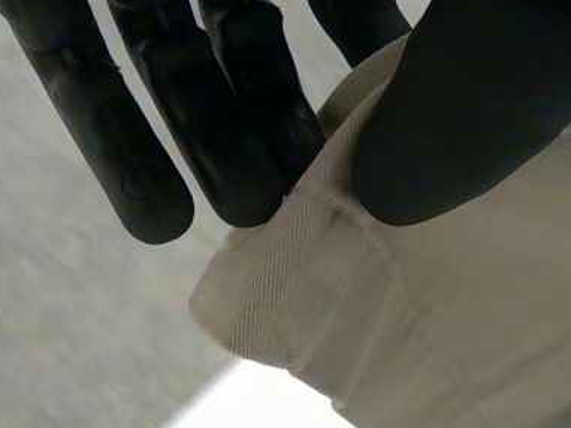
Let me know the depth of pixel (0, 374).
Answer: 603 mm
Let me know the depth of pixel (180, 415).
Answer: 655 mm
Let me know the depth of pixel (45, 187).
Answer: 617 mm
